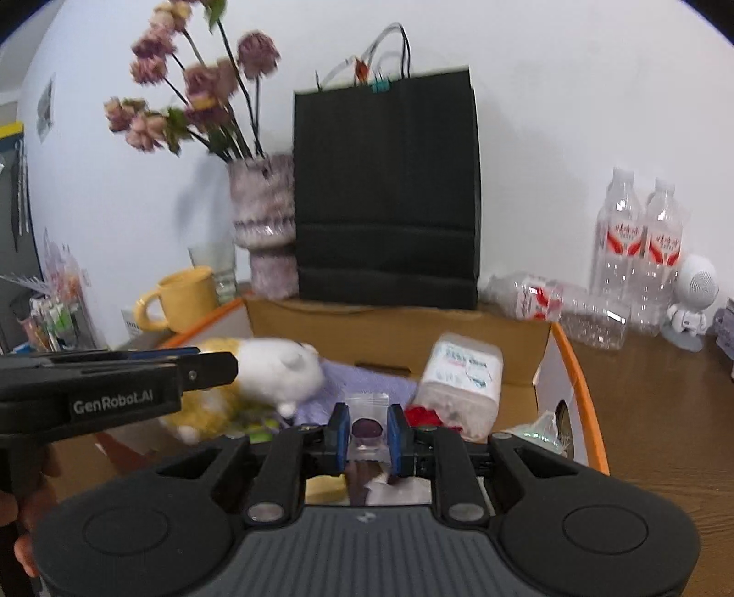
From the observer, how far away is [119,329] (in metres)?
1.173

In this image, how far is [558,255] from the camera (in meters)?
0.446

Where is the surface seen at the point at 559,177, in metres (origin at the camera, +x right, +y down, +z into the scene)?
(0.274, -0.220, 0.396)

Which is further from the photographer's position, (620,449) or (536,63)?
(536,63)

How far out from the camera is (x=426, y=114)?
34.1 cm

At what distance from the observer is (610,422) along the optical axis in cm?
24.6

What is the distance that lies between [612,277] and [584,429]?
0.333 m

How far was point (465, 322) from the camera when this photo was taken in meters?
0.297

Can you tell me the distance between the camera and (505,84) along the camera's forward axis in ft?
1.196

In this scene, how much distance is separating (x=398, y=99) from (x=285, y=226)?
256 mm

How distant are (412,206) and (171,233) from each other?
695mm

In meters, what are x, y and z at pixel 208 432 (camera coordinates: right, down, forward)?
(-0.117, 0.074, 0.224)

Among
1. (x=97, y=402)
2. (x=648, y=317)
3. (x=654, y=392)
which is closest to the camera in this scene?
(x=97, y=402)

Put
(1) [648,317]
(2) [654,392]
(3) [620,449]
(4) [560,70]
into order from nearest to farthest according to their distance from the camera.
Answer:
1. (3) [620,449]
2. (2) [654,392]
3. (4) [560,70]
4. (1) [648,317]

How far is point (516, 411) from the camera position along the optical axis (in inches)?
10.87

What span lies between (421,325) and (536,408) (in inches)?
5.16

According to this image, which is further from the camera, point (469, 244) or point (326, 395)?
point (469, 244)

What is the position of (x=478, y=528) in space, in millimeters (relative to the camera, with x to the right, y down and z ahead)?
(20, 35, 51)

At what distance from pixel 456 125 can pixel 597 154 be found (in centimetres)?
22.6

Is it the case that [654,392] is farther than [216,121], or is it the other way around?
[216,121]

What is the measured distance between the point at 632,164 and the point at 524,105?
0.180 meters

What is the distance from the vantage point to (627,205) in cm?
33.5

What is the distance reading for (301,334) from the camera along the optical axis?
36.0 cm
